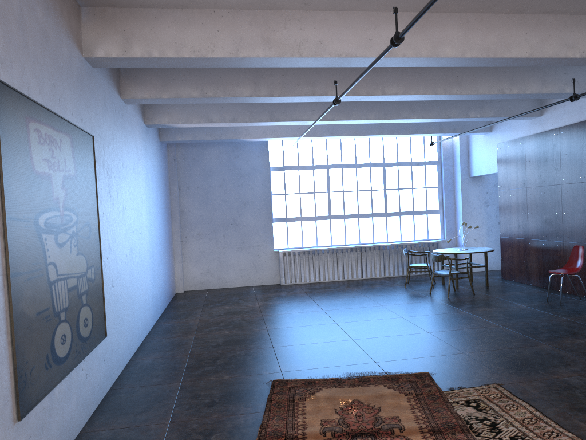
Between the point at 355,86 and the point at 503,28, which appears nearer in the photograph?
the point at 503,28

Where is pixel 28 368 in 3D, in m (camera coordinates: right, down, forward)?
(-1.88, 0.90, 3.33)

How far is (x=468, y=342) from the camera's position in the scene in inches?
258

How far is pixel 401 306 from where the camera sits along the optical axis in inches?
362

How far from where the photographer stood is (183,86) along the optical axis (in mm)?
7071

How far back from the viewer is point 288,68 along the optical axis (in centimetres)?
731

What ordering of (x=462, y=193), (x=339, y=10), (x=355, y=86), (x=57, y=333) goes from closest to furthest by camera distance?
(x=57, y=333), (x=339, y=10), (x=355, y=86), (x=462, y=193)

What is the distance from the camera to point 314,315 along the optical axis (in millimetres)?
8786

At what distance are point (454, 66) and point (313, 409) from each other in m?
4.31

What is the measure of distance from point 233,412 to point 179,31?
12.6ft

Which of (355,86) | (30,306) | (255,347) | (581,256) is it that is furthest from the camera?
(581,256)

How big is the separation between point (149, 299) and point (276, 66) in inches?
180

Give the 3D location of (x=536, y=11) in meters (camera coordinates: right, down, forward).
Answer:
(2.56, -2.54, 5.85)

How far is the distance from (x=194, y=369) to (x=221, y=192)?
7.19 metres

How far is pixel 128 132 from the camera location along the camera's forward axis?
7339mm

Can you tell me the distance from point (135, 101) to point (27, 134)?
12.6 feet

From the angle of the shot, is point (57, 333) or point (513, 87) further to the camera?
point (513, 87)

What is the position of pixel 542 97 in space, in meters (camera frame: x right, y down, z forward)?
(3.74, -2.18, 8.30)

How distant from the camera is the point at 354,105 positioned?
951cm

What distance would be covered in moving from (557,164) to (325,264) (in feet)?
19.1

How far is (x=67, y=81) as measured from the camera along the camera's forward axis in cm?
456

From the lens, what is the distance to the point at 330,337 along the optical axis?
7.20 m
